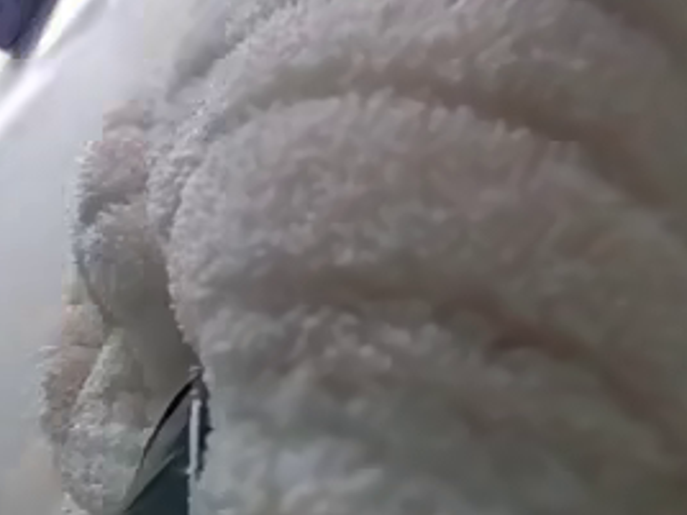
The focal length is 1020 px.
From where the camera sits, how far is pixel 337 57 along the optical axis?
64mm

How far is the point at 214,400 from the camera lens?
6.3cm

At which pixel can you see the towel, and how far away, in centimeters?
(483, 267), 5.9 centimeters

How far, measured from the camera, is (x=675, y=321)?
6.3 centimetres

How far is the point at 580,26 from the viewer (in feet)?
0.205

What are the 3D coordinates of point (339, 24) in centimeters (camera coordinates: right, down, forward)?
(0.0, -1.5, 6.5)

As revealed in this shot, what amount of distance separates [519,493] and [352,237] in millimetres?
18

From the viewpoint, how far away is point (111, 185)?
109 millimetres

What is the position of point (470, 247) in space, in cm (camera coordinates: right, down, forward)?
(0.7, -0.1, 5.8)

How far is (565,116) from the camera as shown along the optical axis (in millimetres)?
61

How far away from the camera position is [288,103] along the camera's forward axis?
2.52 inches

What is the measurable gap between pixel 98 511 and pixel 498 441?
0.209 feet

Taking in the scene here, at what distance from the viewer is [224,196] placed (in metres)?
0.062

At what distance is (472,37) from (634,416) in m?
0.024
